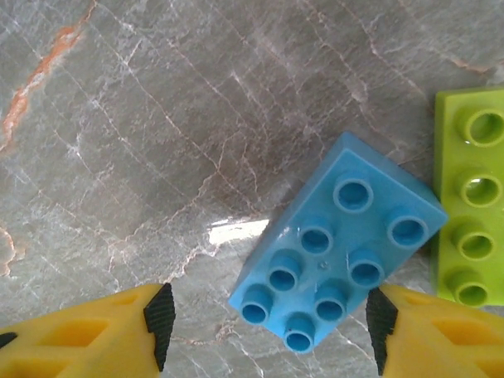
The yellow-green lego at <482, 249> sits 0.087 m from the camera.
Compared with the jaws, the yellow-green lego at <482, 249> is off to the right.
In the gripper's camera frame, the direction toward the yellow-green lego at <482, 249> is up.
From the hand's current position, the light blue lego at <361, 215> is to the right.
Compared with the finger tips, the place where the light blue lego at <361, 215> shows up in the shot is higher.
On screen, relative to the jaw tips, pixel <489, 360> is lower.
